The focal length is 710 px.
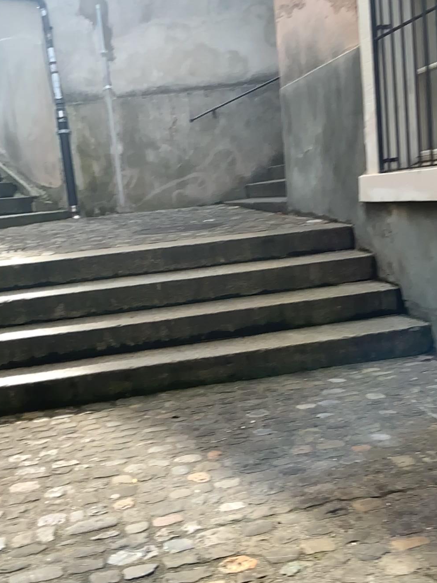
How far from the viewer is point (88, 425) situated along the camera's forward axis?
2947 mm

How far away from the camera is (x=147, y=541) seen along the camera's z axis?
6.38ft

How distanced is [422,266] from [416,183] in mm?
428

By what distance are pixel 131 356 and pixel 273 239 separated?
4.49 ft

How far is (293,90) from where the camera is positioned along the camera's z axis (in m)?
4.67

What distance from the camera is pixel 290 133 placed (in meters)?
4.87

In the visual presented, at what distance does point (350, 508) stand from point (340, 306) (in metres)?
1.96

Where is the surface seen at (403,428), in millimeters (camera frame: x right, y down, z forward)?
(678, 505, 2620)

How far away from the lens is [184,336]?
12.0 feet

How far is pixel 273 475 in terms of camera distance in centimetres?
232

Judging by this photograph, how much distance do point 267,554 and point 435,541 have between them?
428 mm

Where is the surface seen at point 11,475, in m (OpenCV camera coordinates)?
(-0.73, 0.65, 2.49)

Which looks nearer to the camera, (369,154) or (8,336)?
(8,336)

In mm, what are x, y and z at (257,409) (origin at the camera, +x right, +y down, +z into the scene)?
(162, 495, 2984)

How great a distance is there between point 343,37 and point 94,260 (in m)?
1.96

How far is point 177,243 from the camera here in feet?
14.5

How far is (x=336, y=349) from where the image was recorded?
12.0 feet

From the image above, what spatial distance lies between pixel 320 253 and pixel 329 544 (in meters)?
2.65

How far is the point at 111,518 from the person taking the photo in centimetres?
210
